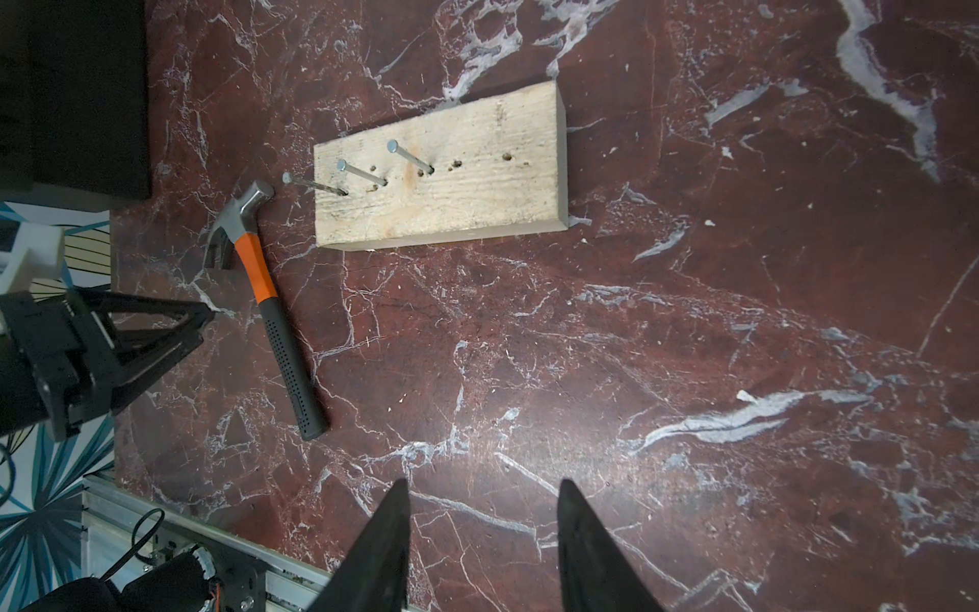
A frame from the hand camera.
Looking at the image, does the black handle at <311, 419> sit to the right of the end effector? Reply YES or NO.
NO
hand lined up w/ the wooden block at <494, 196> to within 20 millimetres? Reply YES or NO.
NO
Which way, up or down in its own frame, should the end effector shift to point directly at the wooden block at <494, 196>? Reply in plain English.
To aim directly at the wooden block at <494, 196>, the end effector must shift, in its own frame, up.
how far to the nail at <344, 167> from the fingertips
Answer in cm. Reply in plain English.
Right now, the nail at <344, 167> is 23.1 centimetres from the gripper tips.
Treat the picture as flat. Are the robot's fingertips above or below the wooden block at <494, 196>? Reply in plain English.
The robot's fingertips appear below the wooden block at <494, 196> in the picture.
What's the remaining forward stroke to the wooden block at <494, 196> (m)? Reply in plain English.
Measured along the approach axis, the fingertips are short of the wooden block at <494, 196> by 0.169 metres.
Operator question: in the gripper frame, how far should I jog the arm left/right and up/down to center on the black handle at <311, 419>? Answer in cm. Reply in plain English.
The in-plane displacement from the gripper axis to the black handle at <311, 419> amounts to 16.5 centimetres left and 15.3 centimetres down.
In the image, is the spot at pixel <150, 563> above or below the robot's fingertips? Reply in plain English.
In the image, the spot at pixel <150, 563> is below the robot's fingertips.
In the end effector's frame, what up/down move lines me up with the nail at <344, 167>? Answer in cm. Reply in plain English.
The up/down offset of the nail at <344, 167> from the tool axis, in the gripper's frame, is 5.8 centimetres up.
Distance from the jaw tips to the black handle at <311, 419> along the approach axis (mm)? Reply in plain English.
Counting only the direction the gripper points, the black handle at <311, 419> is ahead of the jaw tips by 183 millimetres.
